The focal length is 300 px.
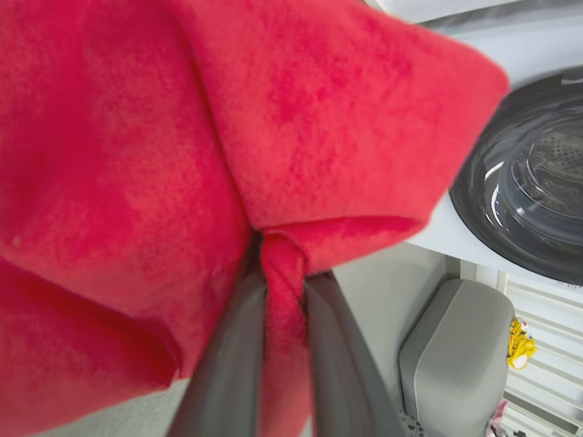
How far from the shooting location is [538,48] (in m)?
0.48

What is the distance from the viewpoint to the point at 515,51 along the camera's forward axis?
50.0 centimetres

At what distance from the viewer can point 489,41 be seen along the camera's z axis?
467 millimetres

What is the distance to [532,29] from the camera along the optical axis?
0.46m

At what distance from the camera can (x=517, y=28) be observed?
1.523ft

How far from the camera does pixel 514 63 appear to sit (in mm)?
510
